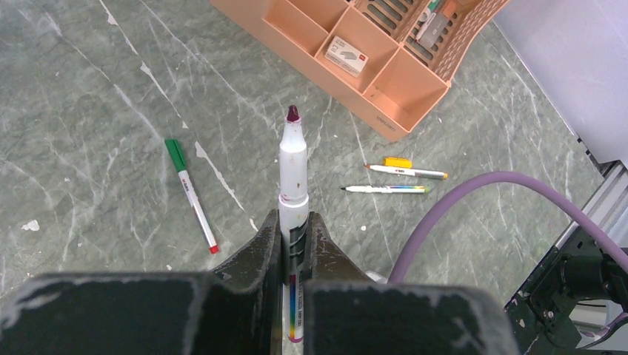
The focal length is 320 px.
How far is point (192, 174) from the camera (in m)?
0.373
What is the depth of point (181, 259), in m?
0.349
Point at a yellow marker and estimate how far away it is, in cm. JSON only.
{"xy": [391, 162], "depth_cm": 45.4}
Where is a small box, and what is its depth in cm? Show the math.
Pixel: (343, 53)
Endpoints: (329, 45), (363, 68)
Size in the image = √((363 − 329)² + (68 − 45)²) = 41 px
Real size ≈ 5.4 cm
Depth = focal length × real size / size in the image = 320 × 5.4 / 41 = 42.1 cm
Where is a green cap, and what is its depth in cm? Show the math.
Pixel: (173, 146)
Endpoints: (170, 139), (183, 169)
Size in the image = √((183 − 170)² + (169 − 139)²) = 33 px
Real size ≈ 3.8 cm
Depth = focal length × real size / size in the image = 320 × 3.8 / 33 = 36.8 cm
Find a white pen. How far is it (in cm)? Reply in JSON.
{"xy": [293, 147], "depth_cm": 9.0}
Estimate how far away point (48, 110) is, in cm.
34.1
